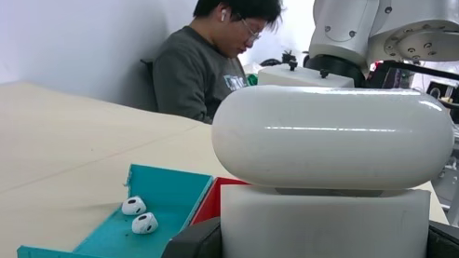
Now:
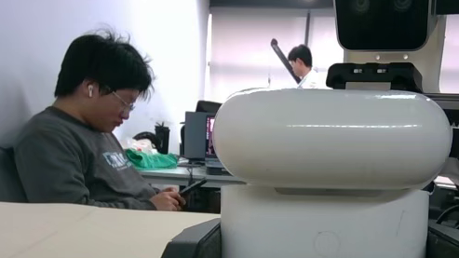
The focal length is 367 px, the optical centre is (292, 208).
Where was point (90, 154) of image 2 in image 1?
[212, 75]
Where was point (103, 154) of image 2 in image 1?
[224, 76]
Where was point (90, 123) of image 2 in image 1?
[218, 47]
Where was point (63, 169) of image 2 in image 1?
[188, 86]
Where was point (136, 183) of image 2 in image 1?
hidden
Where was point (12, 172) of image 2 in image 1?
[150, 84]
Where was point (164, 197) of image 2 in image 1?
hidden
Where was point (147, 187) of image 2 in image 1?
hidden
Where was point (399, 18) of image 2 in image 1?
out of view
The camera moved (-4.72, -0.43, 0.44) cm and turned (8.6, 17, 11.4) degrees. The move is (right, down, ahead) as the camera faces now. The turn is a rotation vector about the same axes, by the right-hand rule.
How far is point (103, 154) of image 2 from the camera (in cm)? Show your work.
Same point in image 1: (224, 76)
Lens distortion: small
Without the rotation = (224, 76) rotated by (-8.6, -17, -11.4) degrees = (85, 152)
Disparity in x = 85 - 103 = -18 px
Pixels from centre = 85 - 292 = -207 px
Depth = (focal length · move right - pixels from centre · move ahead) / disparity = (367 · (-4.72) - (-207) · 0.44) / (-18) = (-1732.24 - (-91.08)) / (-18) = -1641.16 / (-18) = 91.2 cm
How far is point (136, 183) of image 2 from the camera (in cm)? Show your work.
Same point in image 1: hidden, so can't triangulate
Estimated depth ≈ 102.0 cm
